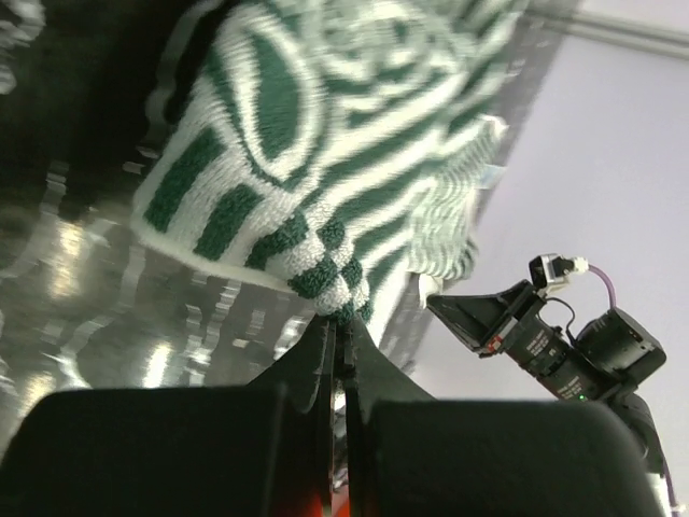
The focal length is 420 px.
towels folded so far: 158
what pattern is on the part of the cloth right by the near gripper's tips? green and white checks
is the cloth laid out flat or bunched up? bunched up
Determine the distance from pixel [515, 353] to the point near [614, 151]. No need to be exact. Around 50 cm.
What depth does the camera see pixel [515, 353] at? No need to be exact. Around 47 cm.
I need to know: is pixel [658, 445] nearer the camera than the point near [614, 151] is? Yes.
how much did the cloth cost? can't tell from the photo
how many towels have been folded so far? 158 towels
